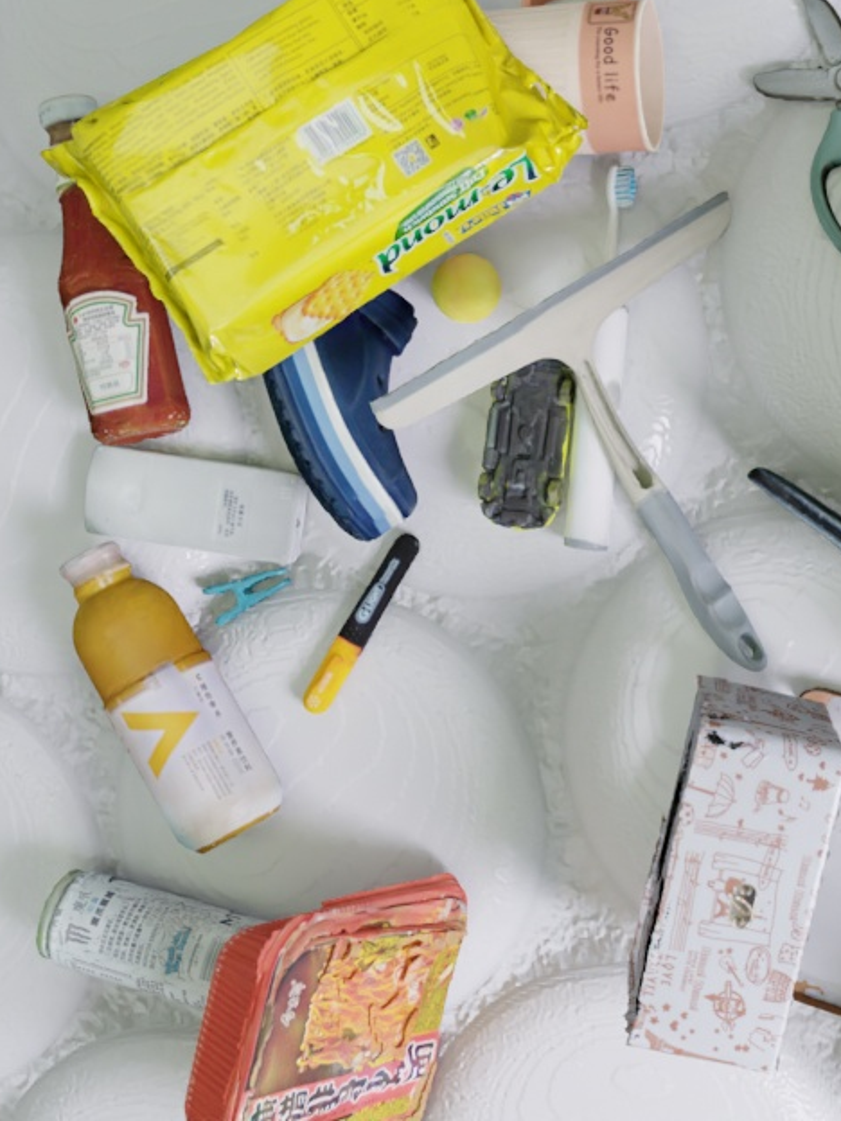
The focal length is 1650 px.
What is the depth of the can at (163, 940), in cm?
98.5
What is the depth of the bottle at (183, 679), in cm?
97.4
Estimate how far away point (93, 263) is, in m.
0.947
